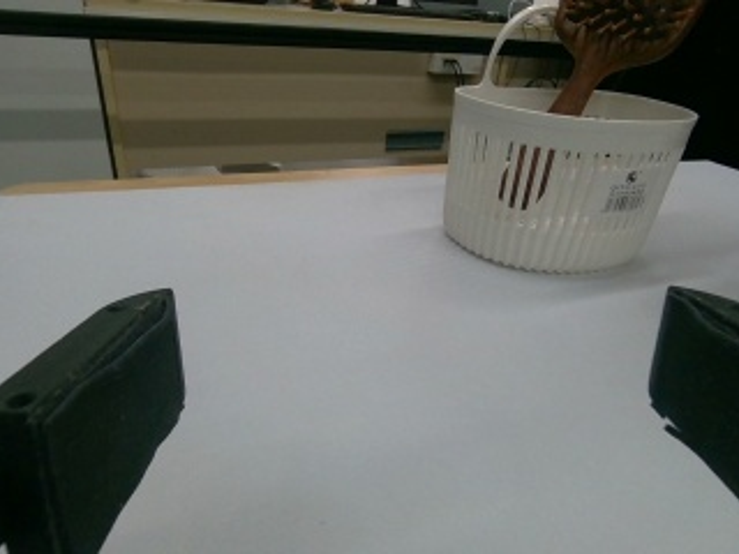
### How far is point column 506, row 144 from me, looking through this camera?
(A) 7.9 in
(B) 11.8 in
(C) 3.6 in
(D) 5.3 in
(B) 11.8 in

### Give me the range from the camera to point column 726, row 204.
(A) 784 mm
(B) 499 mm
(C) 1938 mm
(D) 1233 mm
(B) 499 mm

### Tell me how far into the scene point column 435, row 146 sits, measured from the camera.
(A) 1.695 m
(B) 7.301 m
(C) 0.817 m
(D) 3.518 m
(A) 1.695 m

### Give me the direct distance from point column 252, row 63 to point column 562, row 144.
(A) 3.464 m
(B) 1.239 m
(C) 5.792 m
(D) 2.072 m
(B) 1.239 m

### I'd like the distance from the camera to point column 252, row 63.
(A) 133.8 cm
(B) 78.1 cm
(A) 133.8 cm

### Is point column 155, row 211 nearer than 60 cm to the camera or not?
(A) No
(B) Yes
(B) Yes

